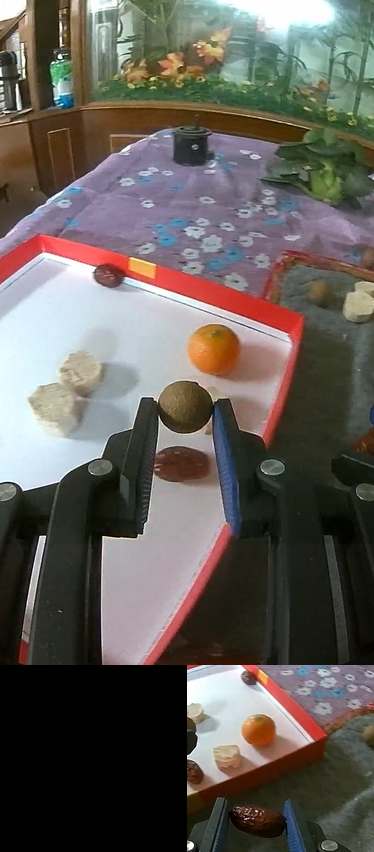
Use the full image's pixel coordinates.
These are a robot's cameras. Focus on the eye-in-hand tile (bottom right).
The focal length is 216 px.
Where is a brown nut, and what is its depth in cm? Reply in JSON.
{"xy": [371, 734], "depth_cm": 20.6}
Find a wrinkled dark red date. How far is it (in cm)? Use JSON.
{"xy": [257, 821], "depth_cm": 10.9}
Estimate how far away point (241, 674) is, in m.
0.31
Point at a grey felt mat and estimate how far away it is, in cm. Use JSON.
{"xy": [373, 824], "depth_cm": 16.4}
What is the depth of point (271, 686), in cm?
26.9
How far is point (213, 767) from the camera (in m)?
0.21
